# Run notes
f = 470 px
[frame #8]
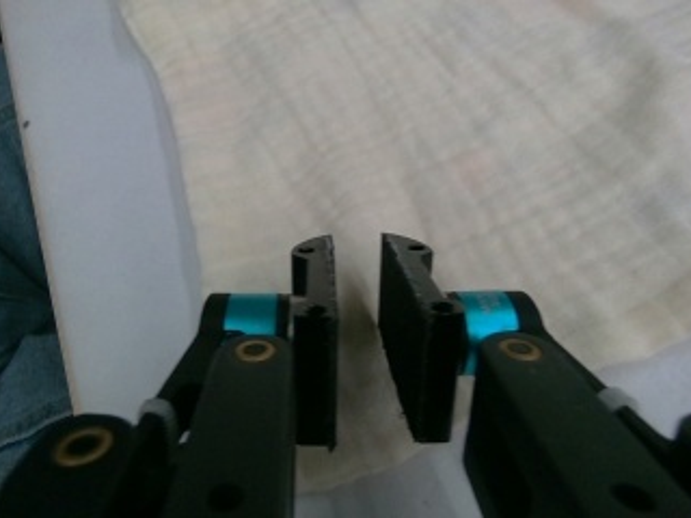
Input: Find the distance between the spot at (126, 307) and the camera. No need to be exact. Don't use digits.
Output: Twelve centimetres
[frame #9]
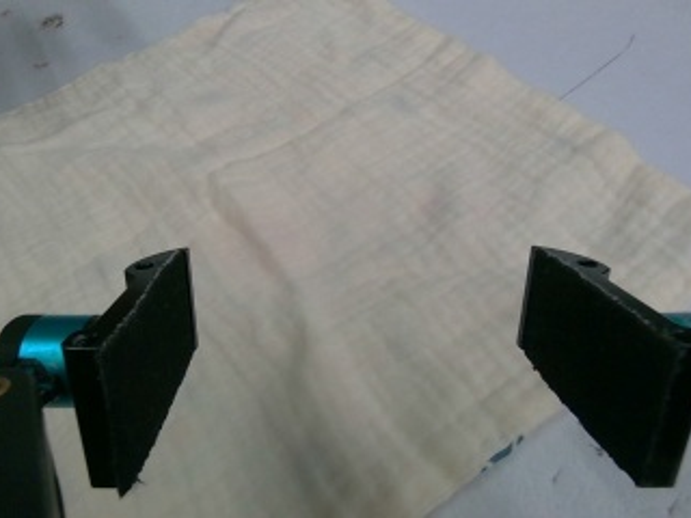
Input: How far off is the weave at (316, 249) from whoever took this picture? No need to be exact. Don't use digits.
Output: Nineteen centimetres
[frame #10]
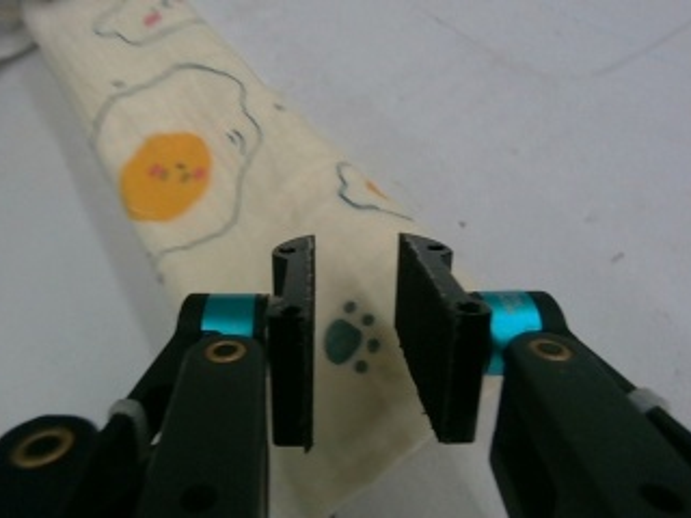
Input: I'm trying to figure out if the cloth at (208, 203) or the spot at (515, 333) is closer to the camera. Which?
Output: The spot at (515, 333)
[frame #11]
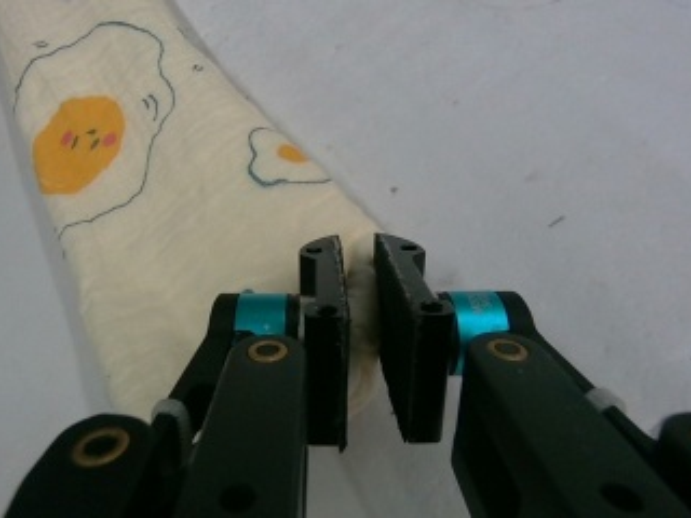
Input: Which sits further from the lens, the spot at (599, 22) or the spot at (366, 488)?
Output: The spot at (599, 22)
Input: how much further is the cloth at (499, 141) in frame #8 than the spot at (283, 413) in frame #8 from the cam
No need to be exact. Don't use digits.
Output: Eight centimetres
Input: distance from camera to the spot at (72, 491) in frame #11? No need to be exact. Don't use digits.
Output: Five centimetres
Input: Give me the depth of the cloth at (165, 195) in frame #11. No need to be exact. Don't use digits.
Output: Fourteen centimetres
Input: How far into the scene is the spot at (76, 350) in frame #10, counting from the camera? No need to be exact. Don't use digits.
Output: Fifteen centimetres
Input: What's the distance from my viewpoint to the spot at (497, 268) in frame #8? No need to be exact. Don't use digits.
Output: Twelve centimetres
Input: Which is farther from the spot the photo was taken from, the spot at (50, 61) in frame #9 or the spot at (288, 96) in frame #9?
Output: The spot at (50, 61) in frame #9
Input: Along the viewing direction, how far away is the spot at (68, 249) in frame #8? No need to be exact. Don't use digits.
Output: Thirteen centimetres
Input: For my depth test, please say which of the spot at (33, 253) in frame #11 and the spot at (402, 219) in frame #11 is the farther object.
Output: The spot at (33, 253) in frame #11
